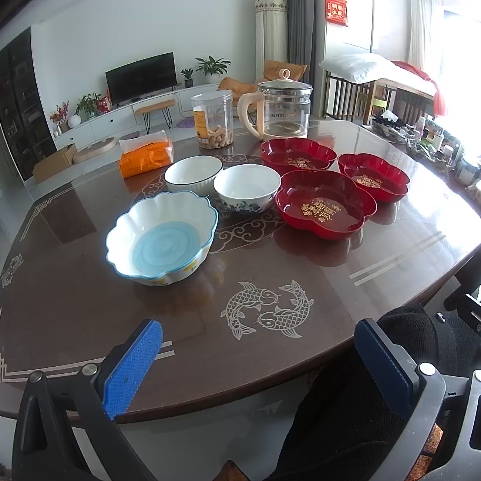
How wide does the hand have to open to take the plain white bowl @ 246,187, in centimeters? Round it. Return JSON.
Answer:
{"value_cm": 11}
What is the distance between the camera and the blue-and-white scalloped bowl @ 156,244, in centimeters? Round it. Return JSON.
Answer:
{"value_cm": 34}
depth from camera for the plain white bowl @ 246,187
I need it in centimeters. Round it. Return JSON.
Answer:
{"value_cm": 41}
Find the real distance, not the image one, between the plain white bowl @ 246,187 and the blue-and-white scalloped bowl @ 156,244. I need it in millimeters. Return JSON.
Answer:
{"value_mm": 190}
